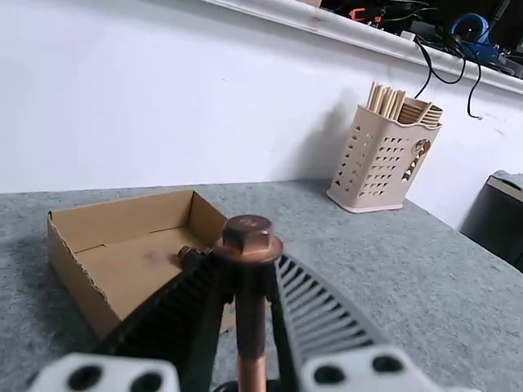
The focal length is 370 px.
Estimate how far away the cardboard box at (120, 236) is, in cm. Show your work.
True size ≈ 13.8 cm
Opposite edges: (64, 285), (173, 192)
Size in pixels = sqrt((173 - 64)^2 + (285 - 192)^2) = 143 px
Distance from the camera = focal length * true size / size in pixels = 370 * 13.8 / 143 = 35.7 cm
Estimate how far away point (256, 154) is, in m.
0.573
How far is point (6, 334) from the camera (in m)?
0.261
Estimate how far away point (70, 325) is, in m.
0.281
